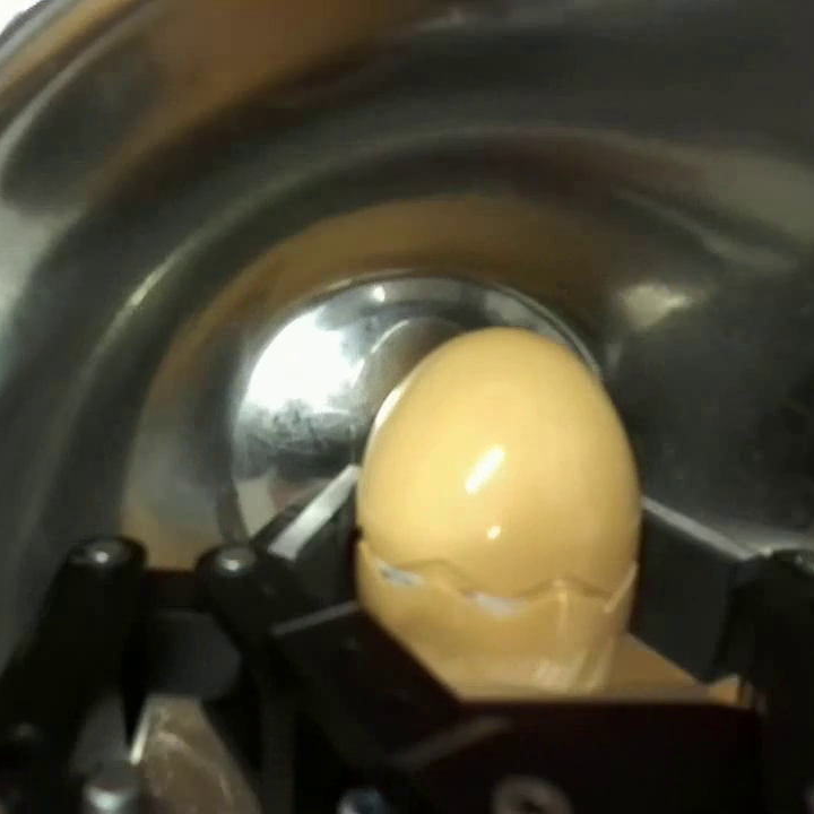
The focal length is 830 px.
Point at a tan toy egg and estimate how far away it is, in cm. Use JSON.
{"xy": [496, 451], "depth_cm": 13.1}
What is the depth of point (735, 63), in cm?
14.0
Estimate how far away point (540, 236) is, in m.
0.170
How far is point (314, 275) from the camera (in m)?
0.175
